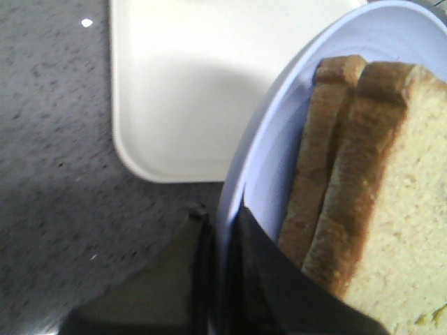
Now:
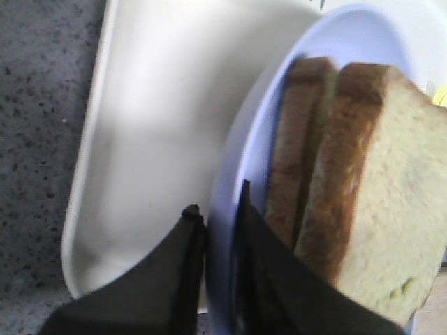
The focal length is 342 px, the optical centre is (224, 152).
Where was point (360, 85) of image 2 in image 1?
moved
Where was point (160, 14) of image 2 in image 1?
[129, 19]
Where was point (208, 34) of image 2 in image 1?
[161, 28]
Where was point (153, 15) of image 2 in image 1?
[124, 21]
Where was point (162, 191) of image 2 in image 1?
[156, 120]
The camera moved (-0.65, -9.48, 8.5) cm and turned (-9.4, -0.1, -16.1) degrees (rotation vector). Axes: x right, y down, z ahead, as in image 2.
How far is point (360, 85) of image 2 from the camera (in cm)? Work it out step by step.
Match in image 1: it moved, so can't triangulate
Depth: about 13.3 cm
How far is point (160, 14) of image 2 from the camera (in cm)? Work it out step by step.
Match in image 1: (129, 19)
Lens distortion: small
Corrected for the turn = (129, 19) rotated by (9.4, 0.1, 16.1) degrees = (174, -74)
Shift in y = -74 - 14 = -88 px
Pixels from centre = -74 - 152 = -226 px
Depth = (focal length * move down - pixels from centre * move ahead) / shift = (342 * (-9.48) - (-226) * 8.5) / (-88) = (-3242.16 - (-1921)) / (-88) = -1321.16 / (-88) = 15.0 cm
